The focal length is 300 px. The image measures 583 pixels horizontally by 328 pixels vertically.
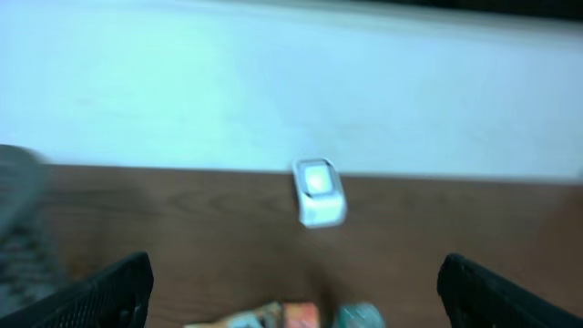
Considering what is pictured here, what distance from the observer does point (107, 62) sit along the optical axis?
51.9 cm

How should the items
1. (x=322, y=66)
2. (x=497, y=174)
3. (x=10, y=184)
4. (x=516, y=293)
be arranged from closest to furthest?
(x=516, y=293), (x=10, y=184), (x=322, y=66), (x=497, y=174)

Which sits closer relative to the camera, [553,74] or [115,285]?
[115,285]

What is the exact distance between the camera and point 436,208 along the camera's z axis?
2.306 feet

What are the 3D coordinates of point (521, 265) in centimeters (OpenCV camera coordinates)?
(47.4, 21.0, 60.9)

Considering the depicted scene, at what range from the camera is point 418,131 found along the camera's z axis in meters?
0.674

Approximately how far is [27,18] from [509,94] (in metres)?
0.902

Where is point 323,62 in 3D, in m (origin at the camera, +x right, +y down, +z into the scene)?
(0.056, -0.190, 0.548)

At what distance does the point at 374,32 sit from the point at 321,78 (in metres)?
0.124

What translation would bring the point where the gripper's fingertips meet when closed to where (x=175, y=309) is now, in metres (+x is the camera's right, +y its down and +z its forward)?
(-0.186, 0.194, 0.368)

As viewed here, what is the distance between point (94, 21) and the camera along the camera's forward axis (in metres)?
0.475

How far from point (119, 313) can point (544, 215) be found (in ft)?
3.095

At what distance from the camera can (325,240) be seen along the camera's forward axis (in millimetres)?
595

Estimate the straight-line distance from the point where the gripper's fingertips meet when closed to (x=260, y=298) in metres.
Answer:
0.444

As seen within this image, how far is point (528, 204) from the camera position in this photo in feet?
2.477

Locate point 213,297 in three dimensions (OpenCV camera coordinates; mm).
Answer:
(-132, 218, 484)

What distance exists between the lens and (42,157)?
2.098 ft

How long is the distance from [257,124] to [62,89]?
0.367 meters

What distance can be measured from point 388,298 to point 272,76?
0.454 meters

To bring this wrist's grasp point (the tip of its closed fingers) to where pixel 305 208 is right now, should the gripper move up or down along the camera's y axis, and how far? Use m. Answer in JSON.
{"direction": "down", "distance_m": 0.050}

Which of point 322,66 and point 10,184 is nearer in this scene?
point 10,184

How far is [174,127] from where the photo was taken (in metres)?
0.617

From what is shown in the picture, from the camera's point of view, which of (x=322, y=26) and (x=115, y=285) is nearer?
(x=115, y=285)

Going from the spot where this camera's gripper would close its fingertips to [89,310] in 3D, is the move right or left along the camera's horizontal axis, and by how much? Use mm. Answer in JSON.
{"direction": "left", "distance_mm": 46}

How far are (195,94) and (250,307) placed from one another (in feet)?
1.309

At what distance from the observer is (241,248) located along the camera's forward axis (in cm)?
55.7

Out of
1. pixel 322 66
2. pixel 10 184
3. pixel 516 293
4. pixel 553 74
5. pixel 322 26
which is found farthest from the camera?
pixel 553 74
